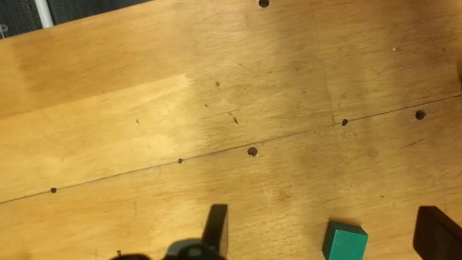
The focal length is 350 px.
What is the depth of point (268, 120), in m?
0.328
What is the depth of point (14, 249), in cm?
35.3
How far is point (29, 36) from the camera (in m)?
0.314
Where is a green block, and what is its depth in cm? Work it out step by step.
Location: (346, 237)
Endpoints: (324, 240), (365, 248)
Span in pixels = sqrt((365 - 324)^2 + (248 - 240)^2) = 42 px
Physical span: about 3.7 cm
Depth = focal length * physical span / span in pixels = 350 * 3.7 / 42 = 30.8 cm
